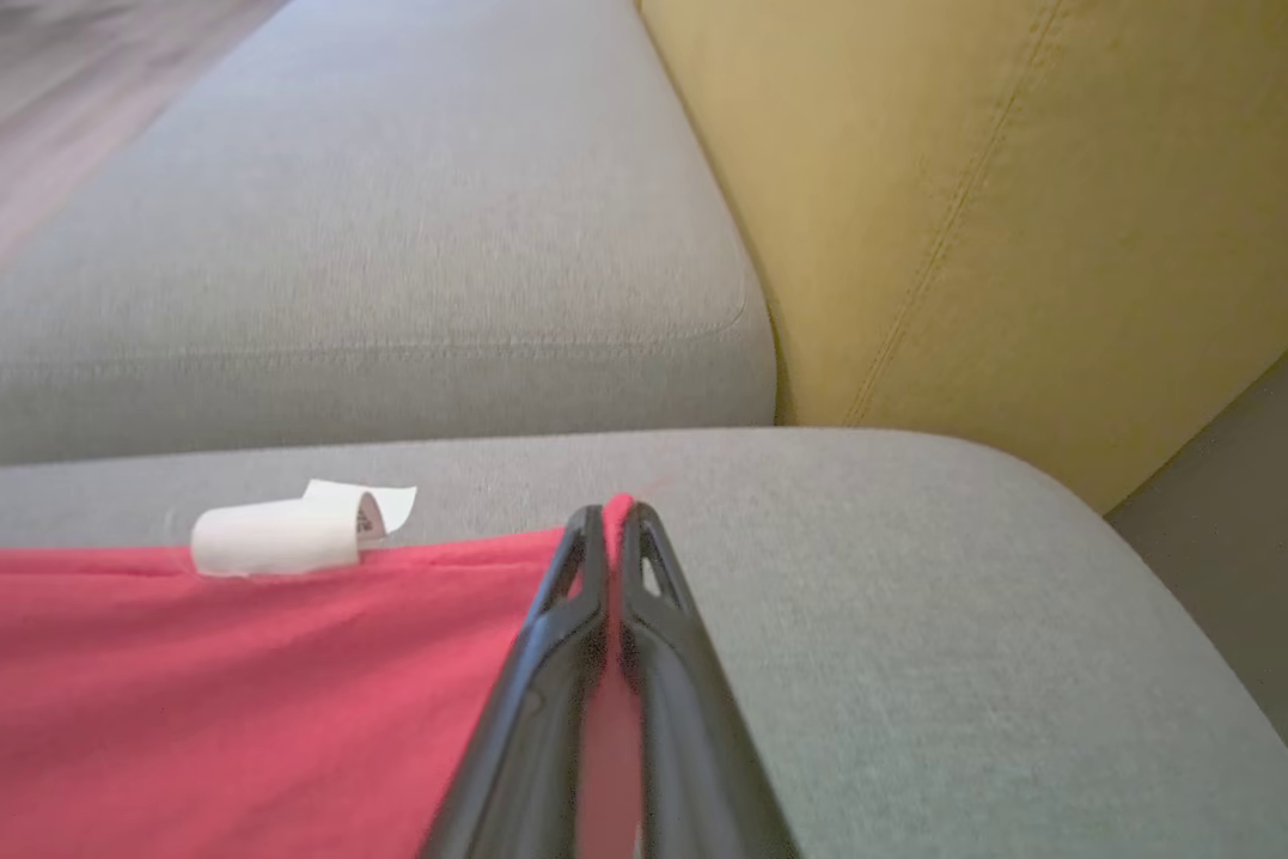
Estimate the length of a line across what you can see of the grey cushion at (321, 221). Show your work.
True size: about 49.6 cm
Edges: (36, 236), (722, 201)
Apparent size = sqrt((722 - 36)^2 + (236 - 201)^2) = 687 px
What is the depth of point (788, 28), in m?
0.409
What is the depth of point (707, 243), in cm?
42.4
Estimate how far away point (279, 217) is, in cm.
38.8
